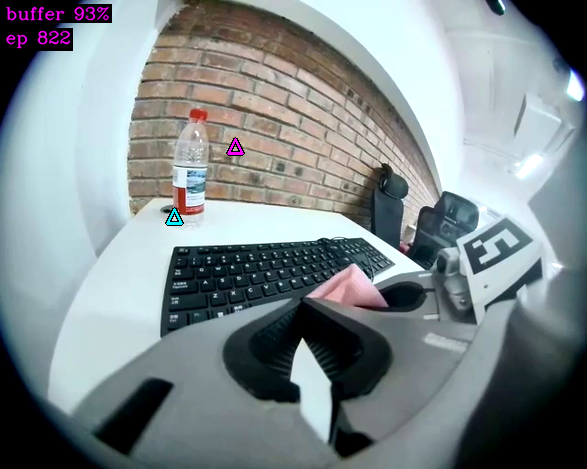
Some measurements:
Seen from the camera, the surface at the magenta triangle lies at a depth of fifteen inches.
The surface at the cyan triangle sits nine inches from the camera.
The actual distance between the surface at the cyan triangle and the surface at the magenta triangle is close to eleven inches.
